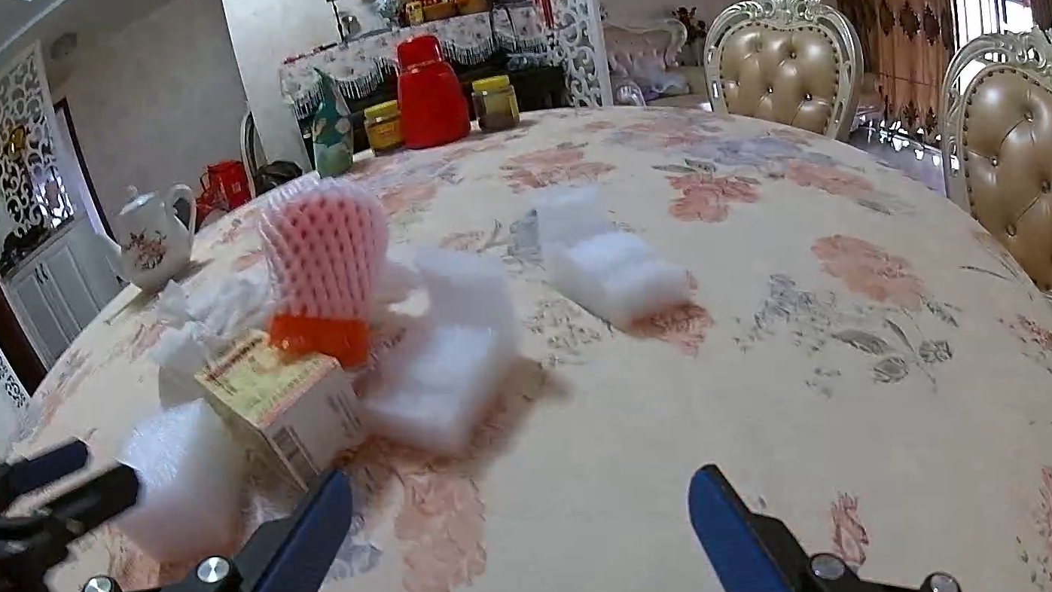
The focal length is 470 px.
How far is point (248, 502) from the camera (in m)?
0.204
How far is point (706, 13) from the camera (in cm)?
299.6
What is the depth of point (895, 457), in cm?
15.5
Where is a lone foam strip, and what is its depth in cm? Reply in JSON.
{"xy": [617, 276], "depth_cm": 26.6}
